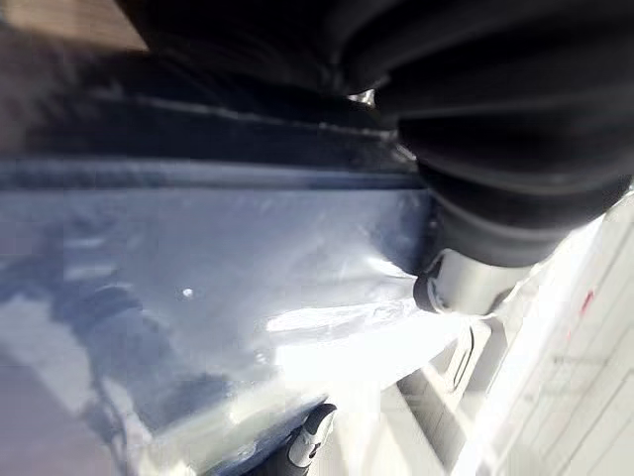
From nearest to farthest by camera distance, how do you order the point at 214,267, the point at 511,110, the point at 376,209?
1. the point at 511,110
2. the point at 214,267
3. the point at 376,209

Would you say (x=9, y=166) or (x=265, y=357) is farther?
(x=265, y=357)

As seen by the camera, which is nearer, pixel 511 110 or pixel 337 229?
pixel 511 110

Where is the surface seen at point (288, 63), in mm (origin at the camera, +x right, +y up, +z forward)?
(-8, 37, 61)

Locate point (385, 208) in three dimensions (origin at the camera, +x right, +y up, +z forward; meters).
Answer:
(0.015, 0.009, 0.075)

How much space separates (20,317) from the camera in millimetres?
41

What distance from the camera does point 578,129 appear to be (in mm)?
27

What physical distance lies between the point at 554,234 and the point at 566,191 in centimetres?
2.5

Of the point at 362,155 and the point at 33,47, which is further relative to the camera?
the point at 362,155

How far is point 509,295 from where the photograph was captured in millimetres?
79

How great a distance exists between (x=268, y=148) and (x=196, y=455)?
0.082 m

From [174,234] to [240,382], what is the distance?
4.2 centimetres

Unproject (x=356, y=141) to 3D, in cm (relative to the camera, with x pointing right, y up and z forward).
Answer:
(0.7, 2.6, 7.4)

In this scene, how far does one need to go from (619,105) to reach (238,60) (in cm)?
6.1

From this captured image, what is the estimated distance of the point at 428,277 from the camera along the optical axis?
6.8 centimetres

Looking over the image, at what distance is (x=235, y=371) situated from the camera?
0.219 ft

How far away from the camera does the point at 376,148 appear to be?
0.082 m

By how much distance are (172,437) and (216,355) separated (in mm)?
31

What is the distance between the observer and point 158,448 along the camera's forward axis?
0.072 meters

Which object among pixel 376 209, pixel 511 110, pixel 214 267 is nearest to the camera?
pixel 511 110

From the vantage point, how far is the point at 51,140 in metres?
0.036

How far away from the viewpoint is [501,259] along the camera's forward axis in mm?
63

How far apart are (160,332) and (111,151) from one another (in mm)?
31
